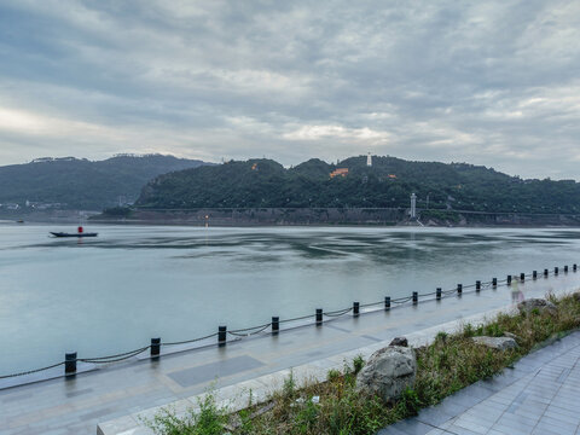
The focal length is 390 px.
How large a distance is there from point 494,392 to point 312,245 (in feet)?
206

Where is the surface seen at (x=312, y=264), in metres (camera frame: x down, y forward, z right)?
(5.52, 45.50, 2.65)

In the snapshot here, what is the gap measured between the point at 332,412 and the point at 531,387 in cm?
459

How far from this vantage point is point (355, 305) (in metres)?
15.8

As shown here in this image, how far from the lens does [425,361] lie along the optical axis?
8.87 meters

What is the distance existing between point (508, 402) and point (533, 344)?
4035 millimetres

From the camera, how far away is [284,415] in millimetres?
6698

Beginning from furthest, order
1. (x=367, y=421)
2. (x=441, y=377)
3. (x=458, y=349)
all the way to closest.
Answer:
1. (x=458, y=349)
2. (x=441, y=377)
3. (x=367, y=421)

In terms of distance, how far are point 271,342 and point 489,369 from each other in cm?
645

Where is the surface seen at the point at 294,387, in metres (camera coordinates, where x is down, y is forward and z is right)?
(3.52, 8.01, 0.09)

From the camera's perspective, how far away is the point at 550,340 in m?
10.9

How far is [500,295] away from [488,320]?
8.56m

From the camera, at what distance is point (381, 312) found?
16634 mm

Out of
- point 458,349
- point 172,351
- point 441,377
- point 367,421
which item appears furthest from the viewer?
point 172,351

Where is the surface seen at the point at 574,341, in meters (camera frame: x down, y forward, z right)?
(3.56, 10.85, 8.15)

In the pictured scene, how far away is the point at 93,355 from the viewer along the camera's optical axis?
1647cm

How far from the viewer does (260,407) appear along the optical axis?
7.11 m

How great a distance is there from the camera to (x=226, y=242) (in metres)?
79.5

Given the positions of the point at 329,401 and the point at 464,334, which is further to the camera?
the point at 464,334

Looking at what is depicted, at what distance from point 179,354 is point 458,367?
7612 millimetres

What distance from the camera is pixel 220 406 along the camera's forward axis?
23.8 ft

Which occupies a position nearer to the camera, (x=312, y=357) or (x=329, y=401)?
(x=329, y=401)

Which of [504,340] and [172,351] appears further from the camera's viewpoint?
[172,351]
